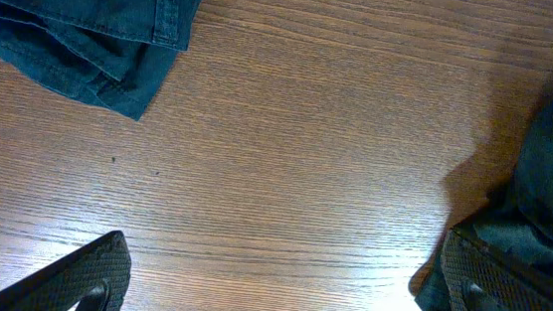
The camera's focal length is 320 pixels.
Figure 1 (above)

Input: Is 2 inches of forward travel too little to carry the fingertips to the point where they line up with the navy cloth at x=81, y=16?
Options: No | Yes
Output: Yes
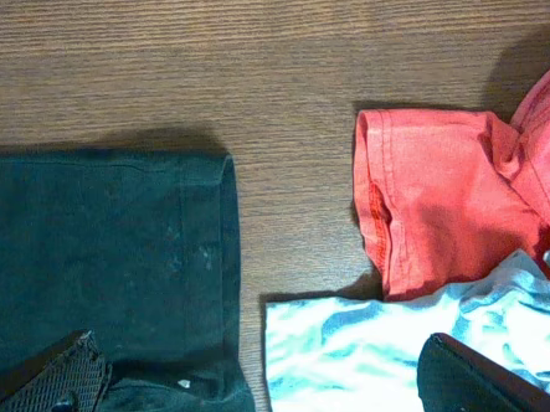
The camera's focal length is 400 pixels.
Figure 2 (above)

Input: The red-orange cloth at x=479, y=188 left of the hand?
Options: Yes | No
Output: No
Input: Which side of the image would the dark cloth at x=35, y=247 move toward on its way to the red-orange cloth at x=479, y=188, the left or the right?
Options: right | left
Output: right
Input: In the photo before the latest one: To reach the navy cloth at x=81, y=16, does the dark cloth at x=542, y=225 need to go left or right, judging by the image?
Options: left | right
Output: left
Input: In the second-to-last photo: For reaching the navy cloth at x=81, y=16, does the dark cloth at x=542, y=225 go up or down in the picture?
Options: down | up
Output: up
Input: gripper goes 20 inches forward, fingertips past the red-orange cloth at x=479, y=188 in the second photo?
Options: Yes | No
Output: Yes
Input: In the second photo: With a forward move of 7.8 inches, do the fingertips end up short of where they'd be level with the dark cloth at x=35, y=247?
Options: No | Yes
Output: No
